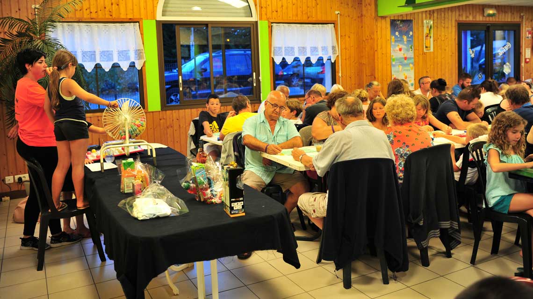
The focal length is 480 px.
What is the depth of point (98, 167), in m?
3.523
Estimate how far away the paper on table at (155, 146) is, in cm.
458.6
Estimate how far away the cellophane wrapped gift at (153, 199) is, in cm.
240.4
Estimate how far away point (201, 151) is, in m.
2.896
